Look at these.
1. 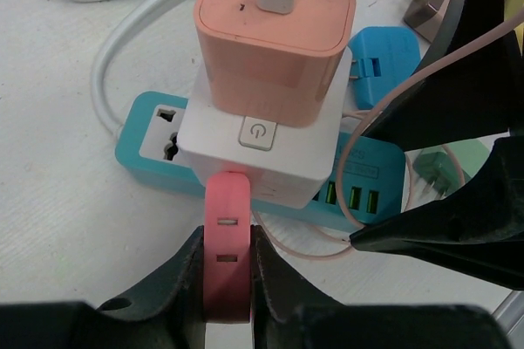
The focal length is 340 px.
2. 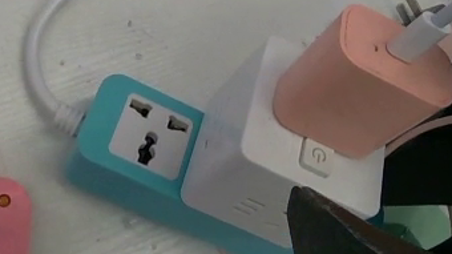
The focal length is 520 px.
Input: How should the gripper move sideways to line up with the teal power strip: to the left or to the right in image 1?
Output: right
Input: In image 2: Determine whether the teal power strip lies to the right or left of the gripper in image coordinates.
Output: left
